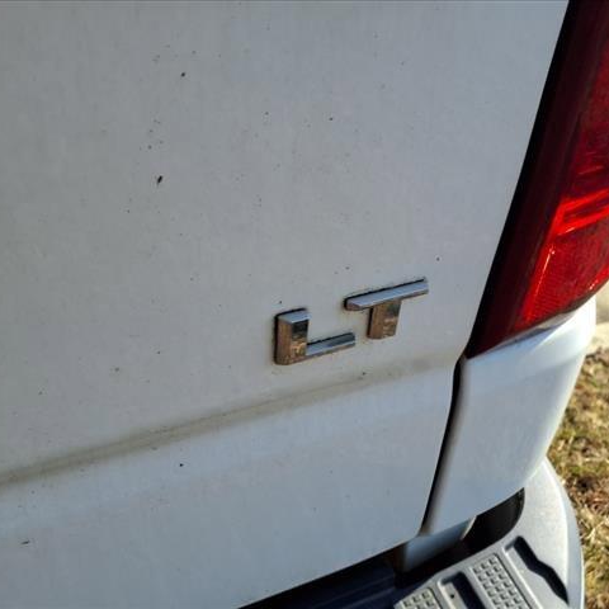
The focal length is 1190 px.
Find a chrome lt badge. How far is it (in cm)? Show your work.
Location: (360, 302)
Endpoints: (275, 349), (428, 291)
Span in the image = sqrt((428 - 275)**2 + (349 - 291)**2) = 164 px
Actual span ~ 11.5 cm
Depth = focal length * actual span / span in the image = 1190 * 11.5 / 164 = 83.4 cm
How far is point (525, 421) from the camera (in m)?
0.993
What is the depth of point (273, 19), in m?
0.706
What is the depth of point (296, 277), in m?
0.800
